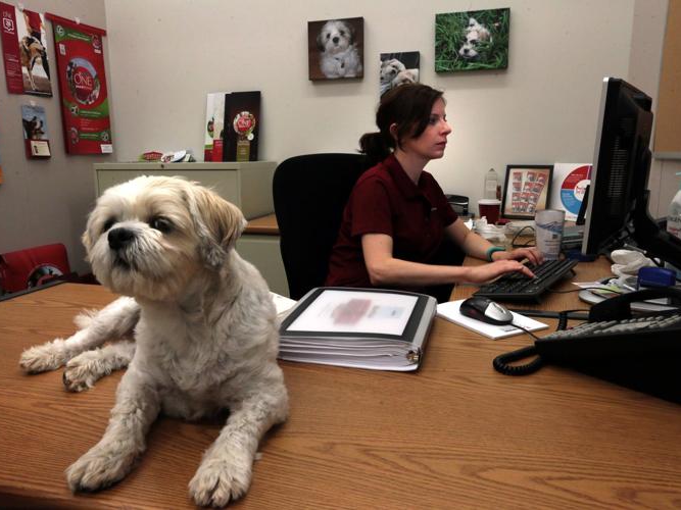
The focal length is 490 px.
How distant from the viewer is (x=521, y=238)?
2202 mm

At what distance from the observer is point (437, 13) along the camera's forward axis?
2.66 m

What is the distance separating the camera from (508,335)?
3.20 ft

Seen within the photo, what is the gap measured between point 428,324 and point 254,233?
172 centimetres

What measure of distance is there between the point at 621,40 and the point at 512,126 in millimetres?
633

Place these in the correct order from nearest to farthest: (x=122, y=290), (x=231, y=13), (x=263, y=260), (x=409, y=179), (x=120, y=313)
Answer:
(x=122, y=290), (x=120, y=313), (x=409, y=179), (x=263, y=260), (x=231, y=13)

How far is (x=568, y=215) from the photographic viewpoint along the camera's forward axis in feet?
8.43

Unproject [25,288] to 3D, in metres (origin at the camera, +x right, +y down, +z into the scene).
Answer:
(-1.72, 0.18, 2.63)

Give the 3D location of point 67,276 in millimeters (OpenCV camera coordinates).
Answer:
(-1559, 126, 2762)

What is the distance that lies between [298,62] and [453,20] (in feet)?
3.00

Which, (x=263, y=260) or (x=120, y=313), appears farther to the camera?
(x=263, y=260)

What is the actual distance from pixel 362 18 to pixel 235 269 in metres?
2.42

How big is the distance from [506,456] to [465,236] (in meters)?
1.39

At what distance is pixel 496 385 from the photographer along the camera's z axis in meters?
0.78

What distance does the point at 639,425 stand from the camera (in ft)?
2.19

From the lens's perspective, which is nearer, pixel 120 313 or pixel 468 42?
pixel 120 313

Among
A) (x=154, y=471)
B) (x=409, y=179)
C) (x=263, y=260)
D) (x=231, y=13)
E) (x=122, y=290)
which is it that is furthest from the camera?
(x=231, y=13)

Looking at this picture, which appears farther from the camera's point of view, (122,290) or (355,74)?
(355,74)

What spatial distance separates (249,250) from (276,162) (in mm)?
758

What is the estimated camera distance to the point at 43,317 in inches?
44.2

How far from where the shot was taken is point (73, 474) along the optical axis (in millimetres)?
550

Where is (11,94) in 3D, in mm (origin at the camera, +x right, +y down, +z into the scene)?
(-1786, -873, 2616)

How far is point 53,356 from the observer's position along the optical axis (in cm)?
89
